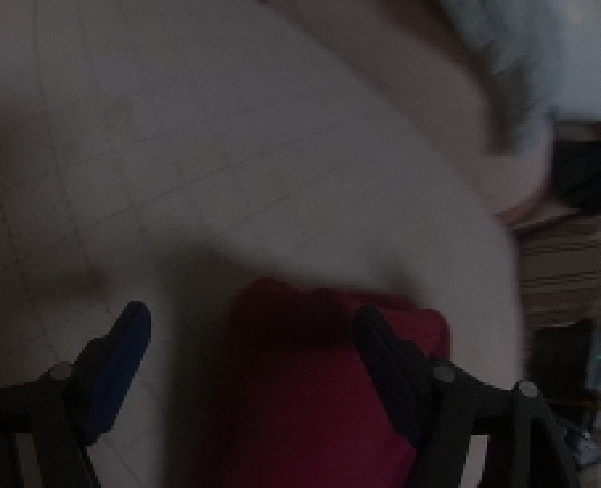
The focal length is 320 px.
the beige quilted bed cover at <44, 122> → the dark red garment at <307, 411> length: 20.6 cm
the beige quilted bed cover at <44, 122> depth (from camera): 12.8 cm
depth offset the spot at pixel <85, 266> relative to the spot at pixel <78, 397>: 7.6 cm
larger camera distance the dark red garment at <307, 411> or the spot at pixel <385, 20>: the spot at pixel <385, 20>
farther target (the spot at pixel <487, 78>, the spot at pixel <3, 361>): the spot at pixel <487, 78>
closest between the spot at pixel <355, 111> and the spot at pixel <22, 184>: the spot at pixel <22, 184>
